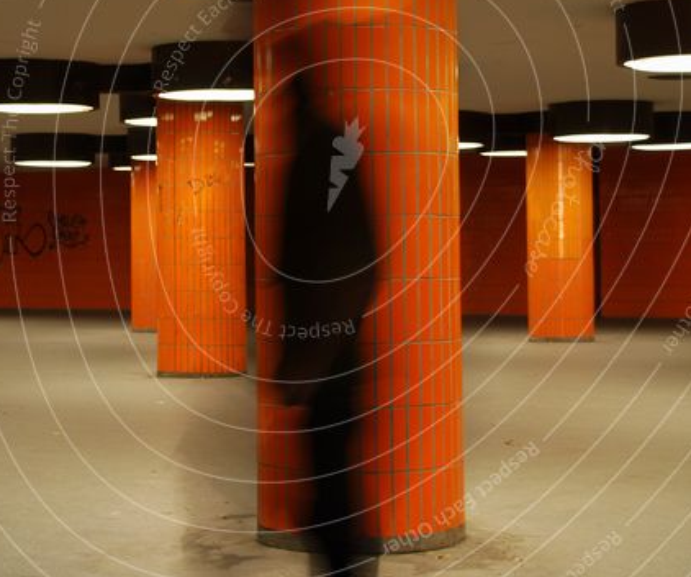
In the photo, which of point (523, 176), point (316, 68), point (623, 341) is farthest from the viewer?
point (523, 176)

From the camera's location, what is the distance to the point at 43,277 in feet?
145

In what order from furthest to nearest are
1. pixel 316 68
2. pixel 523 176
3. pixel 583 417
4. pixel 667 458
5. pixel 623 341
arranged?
1. pixel 523 176
2. pixel 623 341
3. pixel 583 417
4. pixel 667 458
5. pixel 316 68

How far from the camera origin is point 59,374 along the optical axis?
21569 millimetres

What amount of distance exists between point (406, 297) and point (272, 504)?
5.44ft

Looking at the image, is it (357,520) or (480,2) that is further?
(480,2)

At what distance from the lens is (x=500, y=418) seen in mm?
15919

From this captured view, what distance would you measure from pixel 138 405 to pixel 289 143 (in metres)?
8.92

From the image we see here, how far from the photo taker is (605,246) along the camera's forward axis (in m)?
38.0

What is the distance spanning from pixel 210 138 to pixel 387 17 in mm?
12275

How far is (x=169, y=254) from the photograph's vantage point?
20.7 metres

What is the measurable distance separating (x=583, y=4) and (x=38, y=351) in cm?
1335

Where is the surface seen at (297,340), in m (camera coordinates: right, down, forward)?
(-0.28, 0.30, 8.40)

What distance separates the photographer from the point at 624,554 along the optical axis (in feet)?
29.3

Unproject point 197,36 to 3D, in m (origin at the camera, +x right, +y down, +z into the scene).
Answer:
(-1.92, -3.25, 18.35)

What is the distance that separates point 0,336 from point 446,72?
2303 cm

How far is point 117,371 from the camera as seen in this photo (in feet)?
72.7

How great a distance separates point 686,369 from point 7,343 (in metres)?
13.7

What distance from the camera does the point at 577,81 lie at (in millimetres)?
24547

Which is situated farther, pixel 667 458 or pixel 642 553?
pixel 667 458

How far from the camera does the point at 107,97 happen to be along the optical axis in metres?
25.5

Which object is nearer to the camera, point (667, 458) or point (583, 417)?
point (667, 458)

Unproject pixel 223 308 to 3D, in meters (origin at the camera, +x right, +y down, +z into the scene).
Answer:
(-1.80, 0.30, 21.08)
